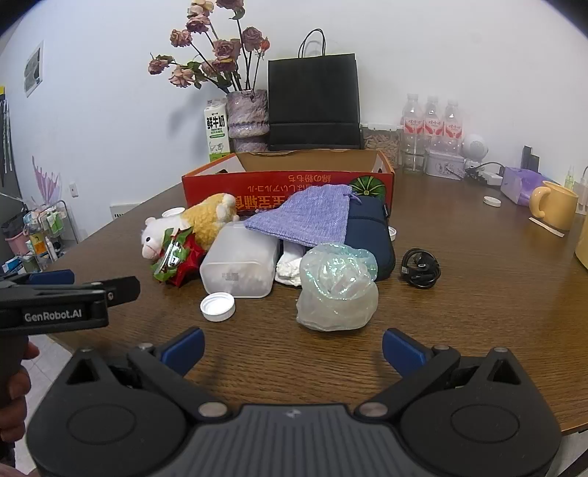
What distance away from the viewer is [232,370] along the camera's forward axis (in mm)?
180

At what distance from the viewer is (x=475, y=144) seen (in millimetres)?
608

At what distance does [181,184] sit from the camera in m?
0.687

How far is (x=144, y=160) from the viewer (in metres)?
1.023

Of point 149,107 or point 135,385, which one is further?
point 149,107

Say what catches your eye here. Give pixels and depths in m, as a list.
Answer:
- red box [287,183]: 0.382 m

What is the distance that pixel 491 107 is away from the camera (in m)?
0.575

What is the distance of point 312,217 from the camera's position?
1.034 feet

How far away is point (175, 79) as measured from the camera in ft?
1.916

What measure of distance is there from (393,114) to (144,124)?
3.220 ft

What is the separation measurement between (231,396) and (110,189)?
144.9 centimetres

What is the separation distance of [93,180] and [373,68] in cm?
146.5

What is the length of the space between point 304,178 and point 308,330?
0.776 ft

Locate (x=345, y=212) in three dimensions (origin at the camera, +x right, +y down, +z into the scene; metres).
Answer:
(0.056, -0.058, 0.298)

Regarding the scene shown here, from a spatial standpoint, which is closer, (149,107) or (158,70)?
(158,70)

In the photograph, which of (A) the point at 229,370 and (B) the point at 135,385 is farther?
(A) the point at 229,370

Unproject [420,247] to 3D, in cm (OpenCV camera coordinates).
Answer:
(15.5, -2.2, 31.3)

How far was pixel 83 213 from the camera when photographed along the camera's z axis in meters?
1.332
